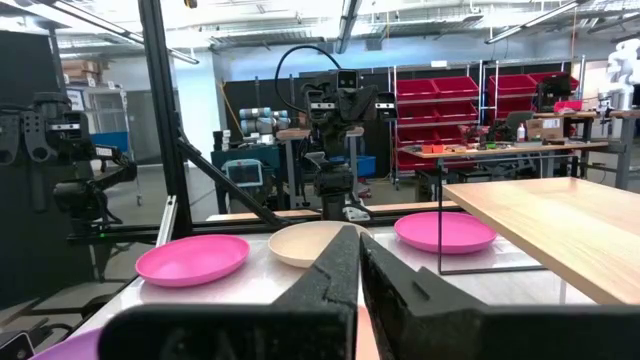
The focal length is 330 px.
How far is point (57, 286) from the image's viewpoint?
2189 millimetres

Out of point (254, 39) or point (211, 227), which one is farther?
point (254, 39)

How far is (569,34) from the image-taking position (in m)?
4.392

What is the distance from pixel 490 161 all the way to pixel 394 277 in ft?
9.914

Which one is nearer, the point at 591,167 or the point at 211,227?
the point at 211,227

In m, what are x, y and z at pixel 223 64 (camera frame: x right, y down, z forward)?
(-1.371, -1.651, 4.560)

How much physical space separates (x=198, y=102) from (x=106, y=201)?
3848 millimetres

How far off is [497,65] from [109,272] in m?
4.456

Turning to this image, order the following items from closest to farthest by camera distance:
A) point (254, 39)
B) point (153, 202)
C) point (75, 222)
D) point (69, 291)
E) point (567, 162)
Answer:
point (75, 222) → point (69, 291) → point (567, 162) → point (153, 202) → point (254, 39)

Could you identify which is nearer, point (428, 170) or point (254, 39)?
point (428, 170)

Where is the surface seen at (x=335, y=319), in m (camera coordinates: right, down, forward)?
(0.002, 0.015, 0.036)

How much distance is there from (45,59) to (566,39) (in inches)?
227.81

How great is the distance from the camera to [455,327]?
41 millimetres

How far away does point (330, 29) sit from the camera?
4.313 meters

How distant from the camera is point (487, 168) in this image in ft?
10.203

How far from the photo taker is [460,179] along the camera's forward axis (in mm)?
2698

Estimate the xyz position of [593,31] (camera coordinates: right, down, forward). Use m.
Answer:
(3.650, -2.008, 4.300)

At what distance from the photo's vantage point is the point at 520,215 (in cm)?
32.9

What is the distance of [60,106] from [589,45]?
5.849 m

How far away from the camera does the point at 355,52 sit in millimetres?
4594

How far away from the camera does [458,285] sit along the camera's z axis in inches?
18.68

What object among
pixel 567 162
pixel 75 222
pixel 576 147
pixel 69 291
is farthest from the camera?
pixel 567 162

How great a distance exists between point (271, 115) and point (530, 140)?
238.1cm
